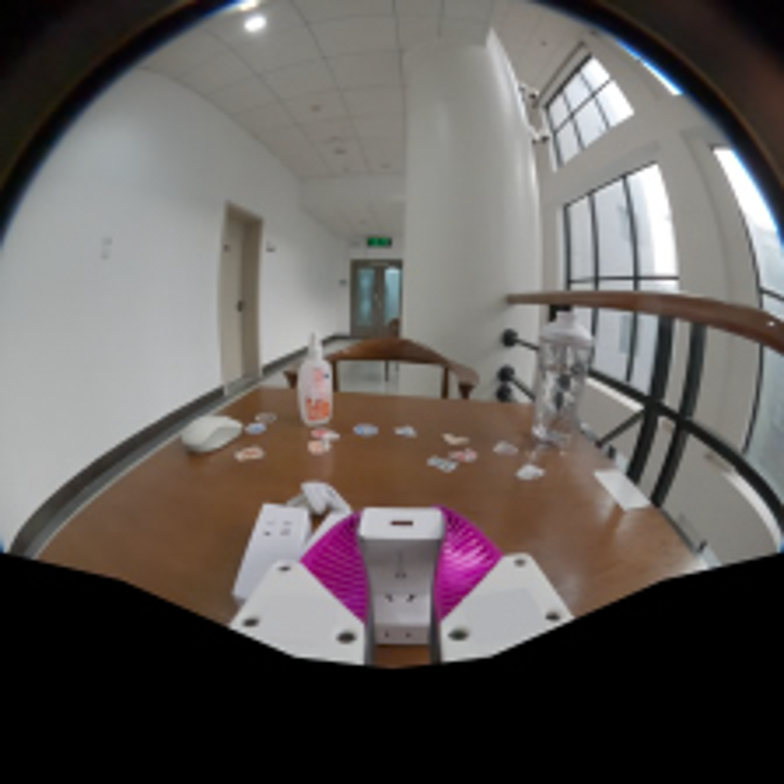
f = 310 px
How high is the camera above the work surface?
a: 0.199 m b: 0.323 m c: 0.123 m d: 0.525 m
a
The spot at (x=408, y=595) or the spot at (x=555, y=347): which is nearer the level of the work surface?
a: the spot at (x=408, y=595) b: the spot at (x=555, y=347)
a
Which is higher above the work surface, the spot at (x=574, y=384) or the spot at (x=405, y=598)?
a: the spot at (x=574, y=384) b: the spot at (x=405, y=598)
a
